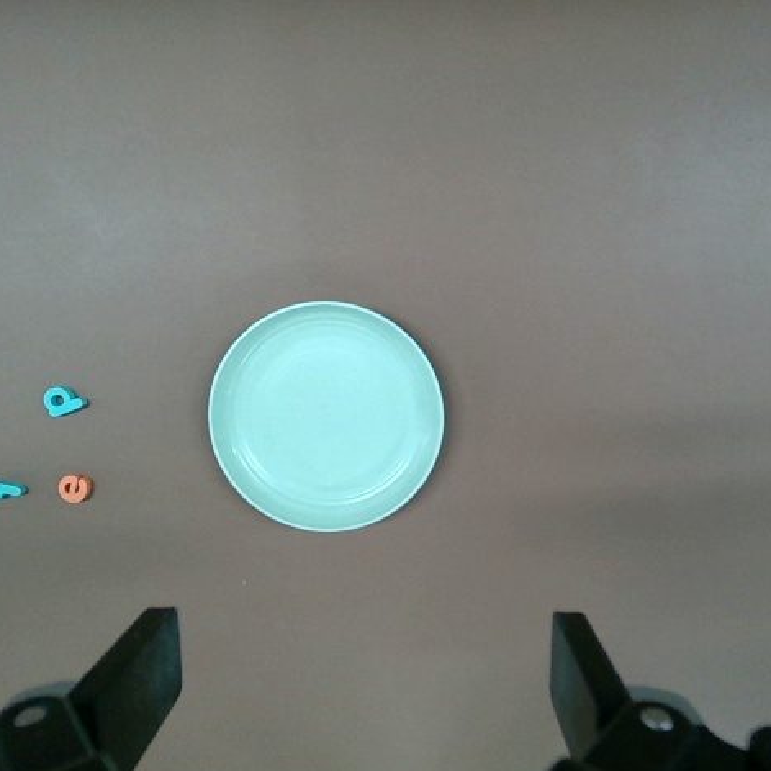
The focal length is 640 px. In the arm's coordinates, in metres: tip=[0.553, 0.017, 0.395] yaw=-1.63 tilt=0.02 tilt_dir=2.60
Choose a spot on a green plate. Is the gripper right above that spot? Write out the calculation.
Green plate: at (328, 418)
Going straight down, the gripper lands at: (400, 405)
Gap right in the picture ≈ -0.063 m
Gap up in the picture ≈ -0.011 m
Picture right, in the arm's axes = (cos(yaw), sin(yaw)) = (cos(-1.63), sin(-1.63)) = (-0.059, -0.998)
Picture up, in the arm's axes = (-sin(yaw), cos(yaw)) = (0.998, -0.059)
Move = gap right × picture right + gap up × picture up = -0.063 × (-0.059, -0.998) + (-0.011) × (0.998, -0.059) = (-0.007, 0.064) m
Goal = tip + move = (0.553, 0.017) + (-0.007, 0.064) = (0.546, 0.081) m
Length of the move = √((-0.007)² + 0.064²) = 0.064 m
Lined up (within 0.02 m)? 0.064 ≥ 0.02, so no
